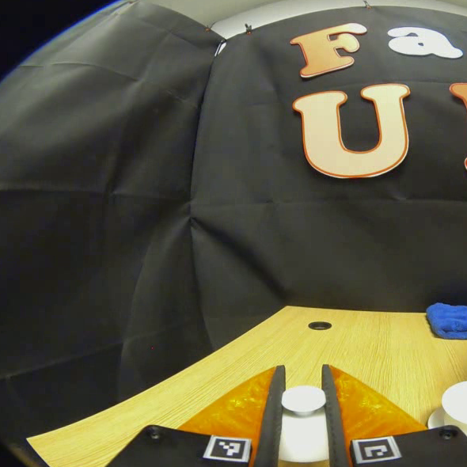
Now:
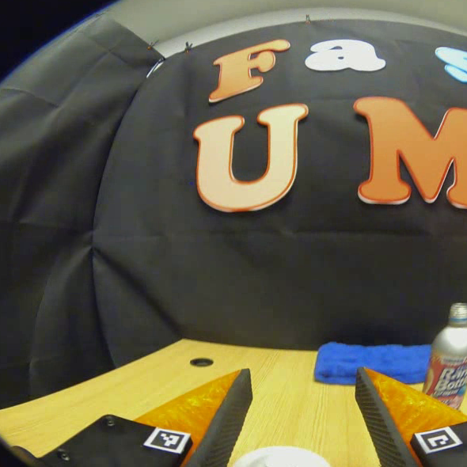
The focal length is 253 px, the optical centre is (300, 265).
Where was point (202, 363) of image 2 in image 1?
[320, 327]
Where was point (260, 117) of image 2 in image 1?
[363, 93]
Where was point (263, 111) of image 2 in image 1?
[365, 88]
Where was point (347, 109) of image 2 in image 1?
[442, 91]
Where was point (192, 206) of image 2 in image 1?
[300, 175]
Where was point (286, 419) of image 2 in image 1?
[428, 369]
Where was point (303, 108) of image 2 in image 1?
[404, 87]
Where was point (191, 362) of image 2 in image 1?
[309, 327]
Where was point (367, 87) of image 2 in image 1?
[454, 73]
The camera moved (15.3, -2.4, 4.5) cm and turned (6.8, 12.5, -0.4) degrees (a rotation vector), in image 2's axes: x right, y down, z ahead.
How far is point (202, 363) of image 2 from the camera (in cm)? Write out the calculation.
In image 1: (320, 327)
Lens distortion: too large to triangulate
Depth ≈ 51.5 cm
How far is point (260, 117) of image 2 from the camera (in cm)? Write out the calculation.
In image 1: (363, 93)
Lens distortion: too large to triangulate
Depth ≈ 55.6 cm
